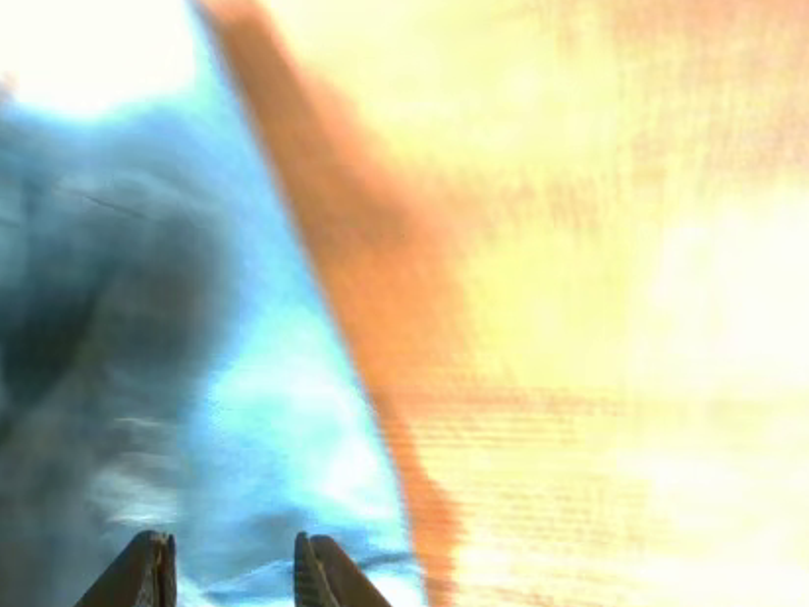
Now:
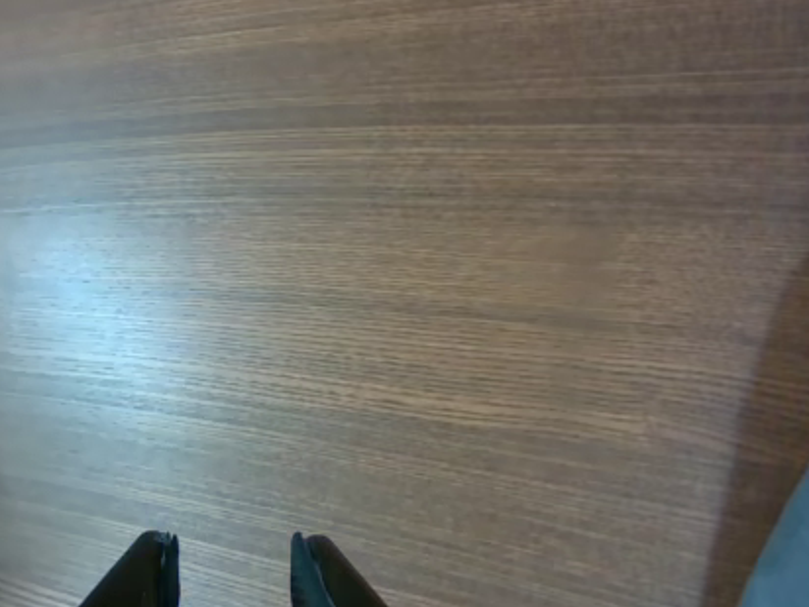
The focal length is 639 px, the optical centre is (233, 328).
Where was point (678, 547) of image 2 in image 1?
out of view
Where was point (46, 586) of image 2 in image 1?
out of view
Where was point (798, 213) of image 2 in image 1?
out of view
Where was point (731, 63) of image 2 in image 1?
out of view
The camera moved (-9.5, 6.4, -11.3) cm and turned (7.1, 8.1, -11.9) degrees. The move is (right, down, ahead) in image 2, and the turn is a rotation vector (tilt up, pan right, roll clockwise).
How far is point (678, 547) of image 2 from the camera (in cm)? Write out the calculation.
In image 1: out of view, so can't triangulate
Estimated depth: about 26.6 cm
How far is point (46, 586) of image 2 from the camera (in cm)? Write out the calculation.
In image 1: out of view, so can't triangulate
Estimated depth: about 37.0 cm
